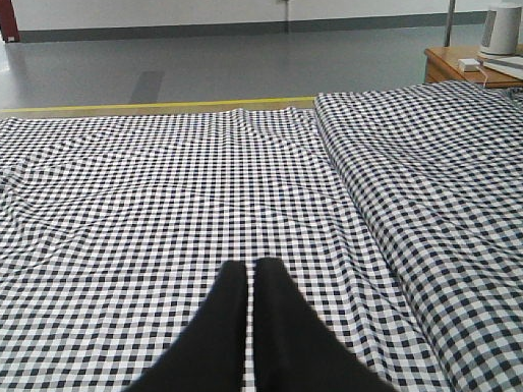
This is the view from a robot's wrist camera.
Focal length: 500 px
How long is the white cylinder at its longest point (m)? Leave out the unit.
0.18
